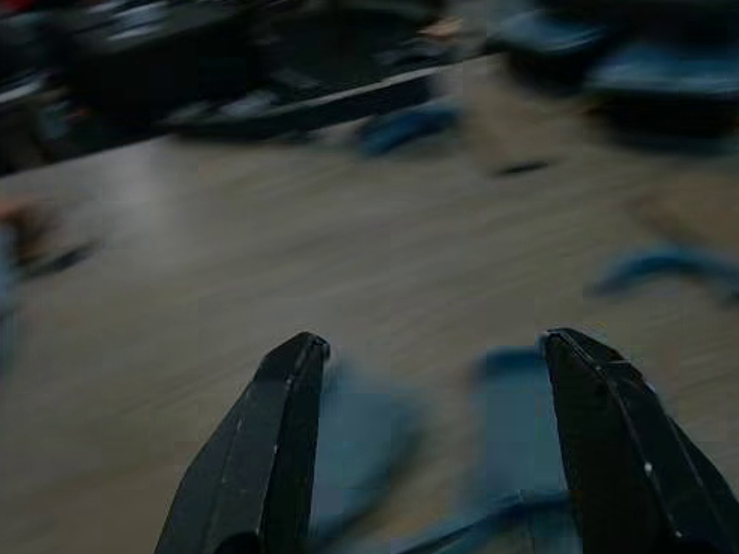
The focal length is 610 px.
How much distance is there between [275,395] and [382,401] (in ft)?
0.57

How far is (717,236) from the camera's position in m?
0.31

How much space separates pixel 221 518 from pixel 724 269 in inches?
11.40

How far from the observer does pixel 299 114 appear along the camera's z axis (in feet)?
1.70

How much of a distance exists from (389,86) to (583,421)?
1.368 feet

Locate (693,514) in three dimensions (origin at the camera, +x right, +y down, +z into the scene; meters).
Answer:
(0.036, 0.026, 0.066)

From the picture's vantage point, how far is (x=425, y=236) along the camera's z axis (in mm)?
364

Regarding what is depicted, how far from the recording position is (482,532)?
0.20 metres

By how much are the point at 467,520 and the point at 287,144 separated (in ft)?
1.27

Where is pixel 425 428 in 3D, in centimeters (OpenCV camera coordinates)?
(2.2, 5.9, 23.8)

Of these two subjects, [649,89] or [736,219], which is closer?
[736,219]

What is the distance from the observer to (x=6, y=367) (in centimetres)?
32.9

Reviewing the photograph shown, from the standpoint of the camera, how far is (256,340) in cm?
31.1

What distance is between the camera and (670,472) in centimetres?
7.1

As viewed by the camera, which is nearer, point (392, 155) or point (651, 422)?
point (651, 422)

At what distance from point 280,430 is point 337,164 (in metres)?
0.41

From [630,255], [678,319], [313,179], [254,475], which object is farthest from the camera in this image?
[313,179]

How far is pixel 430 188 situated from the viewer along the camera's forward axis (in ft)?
1.35

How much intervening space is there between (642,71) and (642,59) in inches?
0.77

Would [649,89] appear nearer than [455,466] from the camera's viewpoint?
No

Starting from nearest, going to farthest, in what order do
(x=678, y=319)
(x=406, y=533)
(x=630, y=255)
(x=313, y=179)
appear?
(x=406, y=533)
(x=678, y=319)
(x=630, y=255)
(x=313, y=179)

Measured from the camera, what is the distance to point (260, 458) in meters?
0.07

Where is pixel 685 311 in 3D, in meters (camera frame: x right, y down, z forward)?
(0.143, 0.016, 0.270)
